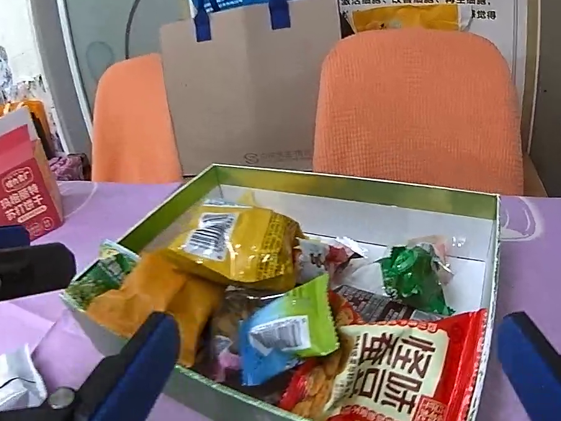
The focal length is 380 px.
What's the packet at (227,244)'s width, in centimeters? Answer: ~7.3cm
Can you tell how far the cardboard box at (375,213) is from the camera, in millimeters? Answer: ~328mm
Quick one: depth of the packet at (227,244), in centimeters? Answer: ~22.3cm
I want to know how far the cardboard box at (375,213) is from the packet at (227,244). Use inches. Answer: ~5.7in
